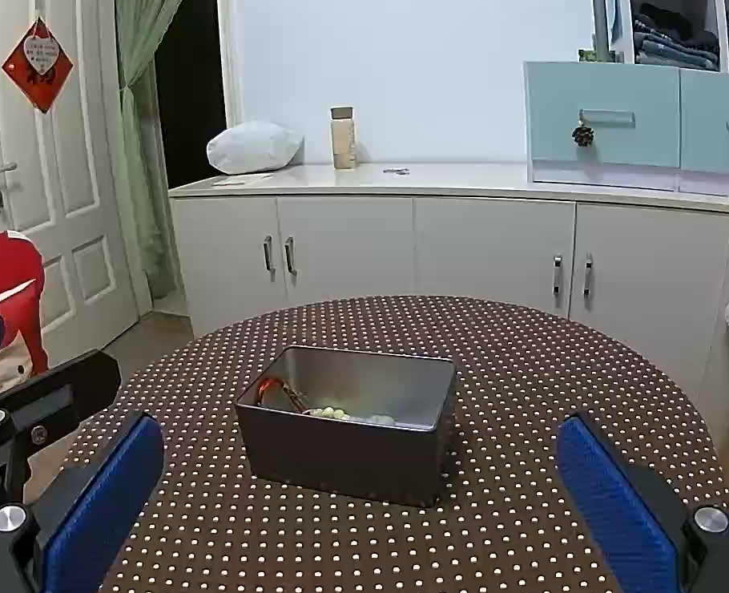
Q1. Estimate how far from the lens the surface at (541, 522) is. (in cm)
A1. 28.5

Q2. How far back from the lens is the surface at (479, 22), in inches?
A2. 51.2

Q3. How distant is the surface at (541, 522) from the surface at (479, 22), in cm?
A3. 142.6

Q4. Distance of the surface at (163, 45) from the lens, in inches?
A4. 85.8

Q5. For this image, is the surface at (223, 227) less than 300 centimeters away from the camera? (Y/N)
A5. Y.

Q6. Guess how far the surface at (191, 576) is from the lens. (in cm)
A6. 25.8

